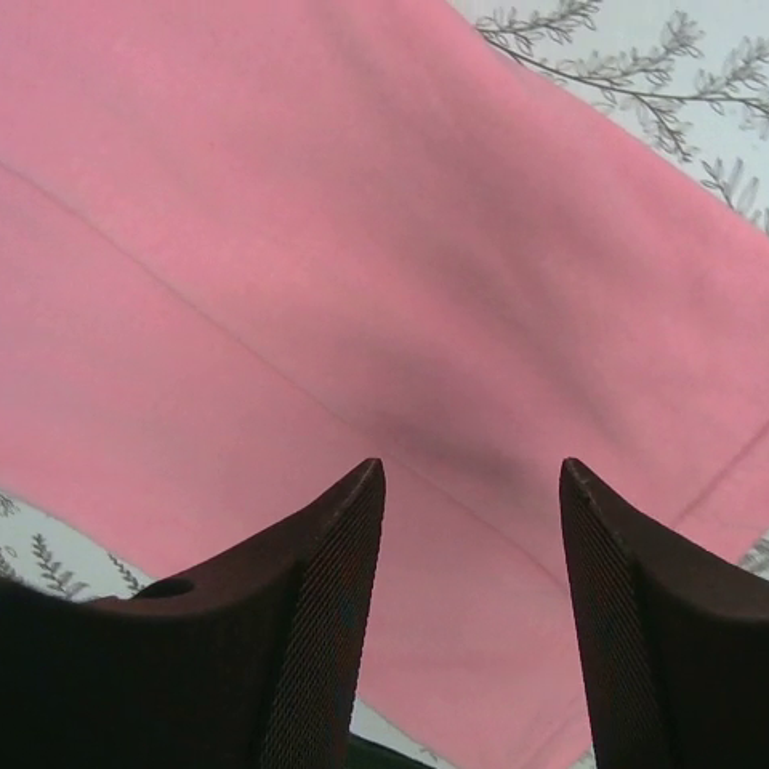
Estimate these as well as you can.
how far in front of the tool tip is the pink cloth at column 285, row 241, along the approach 71mm
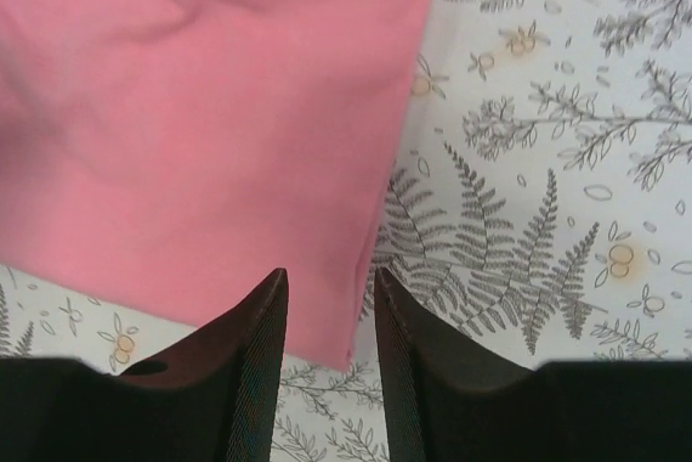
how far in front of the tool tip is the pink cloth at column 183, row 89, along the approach 99mm
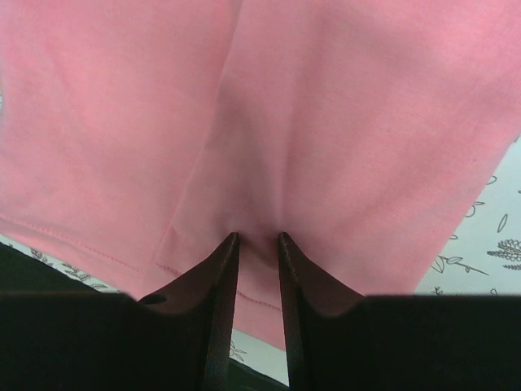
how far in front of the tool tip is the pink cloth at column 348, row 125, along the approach 22mm
